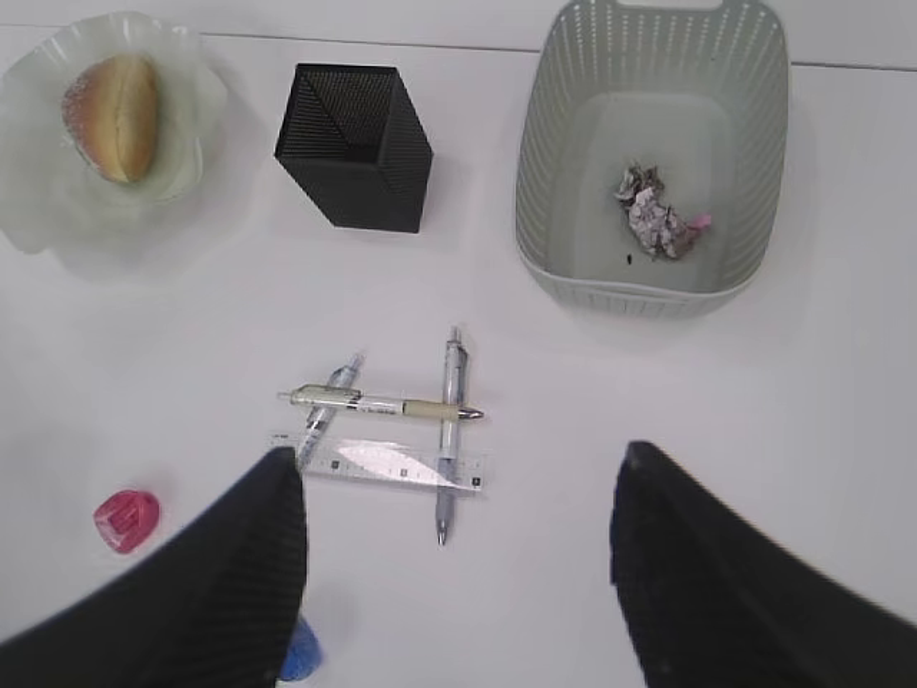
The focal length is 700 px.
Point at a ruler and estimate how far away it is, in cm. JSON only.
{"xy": [393, 465], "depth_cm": 48.9}
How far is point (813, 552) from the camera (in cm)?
43.3
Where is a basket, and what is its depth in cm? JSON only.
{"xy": [679, 92], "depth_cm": 53.4}
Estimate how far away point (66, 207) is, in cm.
59.7
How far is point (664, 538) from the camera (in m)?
0.094
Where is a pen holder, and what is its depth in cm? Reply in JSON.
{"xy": [351, 144], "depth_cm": 56.0}
